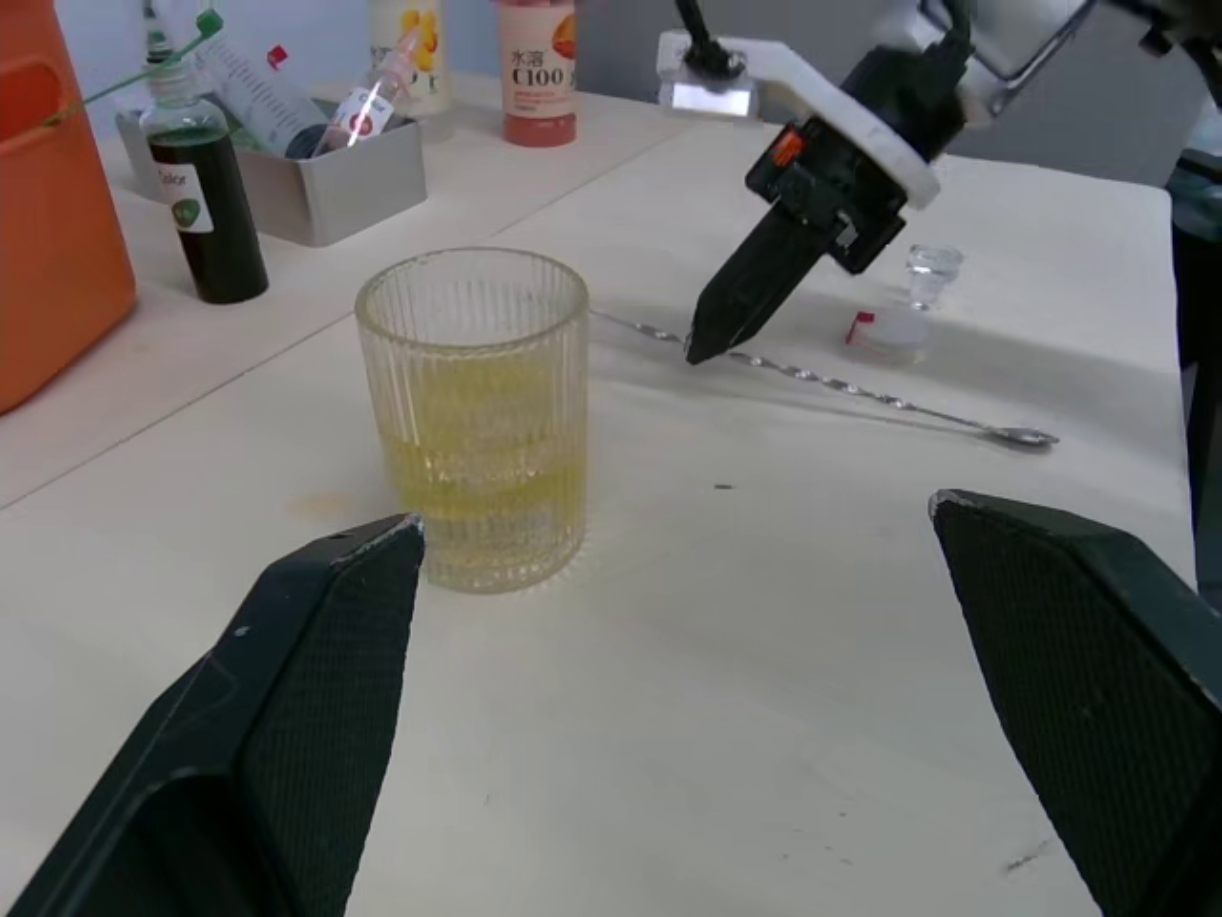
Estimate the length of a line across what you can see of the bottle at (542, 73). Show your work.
Actual span ~ 5.8 cm
Edges: (503, 73), (573, 73)
Span in pixels = 573 - 503 = 70 px
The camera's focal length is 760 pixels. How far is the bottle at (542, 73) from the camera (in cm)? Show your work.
Depth = focal length * actual span / span in pixels = 760 * 5.8 / 70 = 63.0 cm
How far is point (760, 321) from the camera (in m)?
0.325
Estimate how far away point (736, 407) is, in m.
0.341
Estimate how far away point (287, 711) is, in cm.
6.2
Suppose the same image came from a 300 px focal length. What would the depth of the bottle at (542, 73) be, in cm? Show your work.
Depth = focal length * actual span / span in pixels = 300 * 5.8 / 70 = 24.9 cm
